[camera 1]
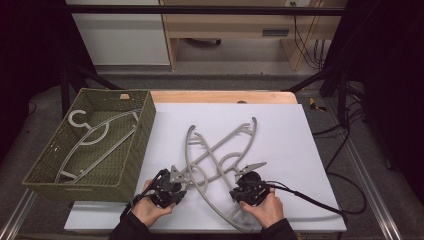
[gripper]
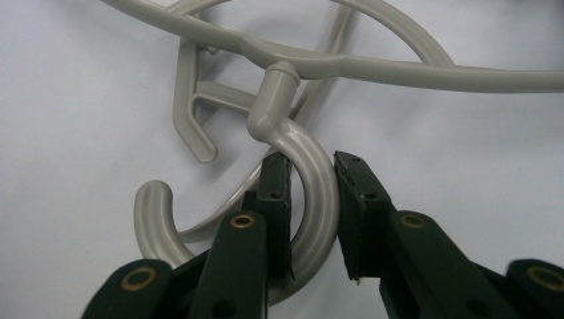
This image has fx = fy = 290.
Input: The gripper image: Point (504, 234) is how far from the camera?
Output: 12.3 cm
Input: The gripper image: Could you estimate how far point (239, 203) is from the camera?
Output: 11.6 cm
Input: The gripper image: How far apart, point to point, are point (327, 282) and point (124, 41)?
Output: 16.3 cm
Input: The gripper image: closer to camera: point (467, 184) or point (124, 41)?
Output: point (467, 184)
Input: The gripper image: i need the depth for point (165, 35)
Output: 15.8 cm
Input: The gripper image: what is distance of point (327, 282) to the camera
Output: 12.3 cm
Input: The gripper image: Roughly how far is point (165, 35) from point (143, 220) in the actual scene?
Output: 11.0 cm
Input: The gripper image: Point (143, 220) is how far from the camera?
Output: 9.6 cm
